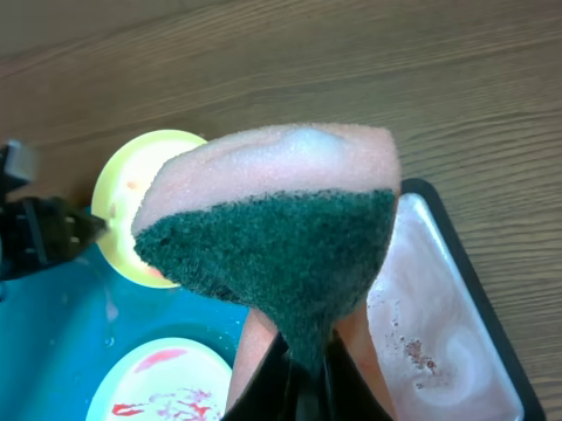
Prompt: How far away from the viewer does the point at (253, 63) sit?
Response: approximately 51.5 cm

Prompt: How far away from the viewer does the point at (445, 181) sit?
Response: approximately 42.1 cm

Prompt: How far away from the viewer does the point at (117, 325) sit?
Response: approximately 46.8 cm

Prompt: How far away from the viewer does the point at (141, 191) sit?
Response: approximately 48.1 cm

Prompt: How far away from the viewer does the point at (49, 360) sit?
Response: approximately 47.7 cm

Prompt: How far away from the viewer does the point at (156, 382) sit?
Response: approximately 43.1 cm

